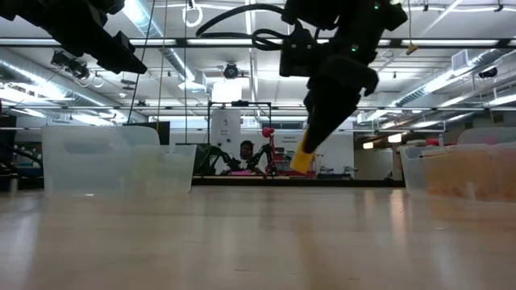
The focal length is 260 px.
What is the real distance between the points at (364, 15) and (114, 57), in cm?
31.0
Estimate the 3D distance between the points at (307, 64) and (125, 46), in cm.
26.4
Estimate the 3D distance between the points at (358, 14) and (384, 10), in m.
0.03
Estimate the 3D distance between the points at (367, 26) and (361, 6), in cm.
2.7
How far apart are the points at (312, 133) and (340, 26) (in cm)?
14.2
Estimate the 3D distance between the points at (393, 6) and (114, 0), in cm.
37.4
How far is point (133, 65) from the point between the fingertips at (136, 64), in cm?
2.4
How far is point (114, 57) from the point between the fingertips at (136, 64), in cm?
2.8
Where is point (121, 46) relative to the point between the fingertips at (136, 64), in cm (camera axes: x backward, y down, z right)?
2.5, -1.4, -0.7
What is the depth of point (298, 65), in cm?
32.7
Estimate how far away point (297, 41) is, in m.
0.31
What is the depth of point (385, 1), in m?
0.32
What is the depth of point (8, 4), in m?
0.26
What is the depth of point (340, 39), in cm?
32.3
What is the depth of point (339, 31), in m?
0.33
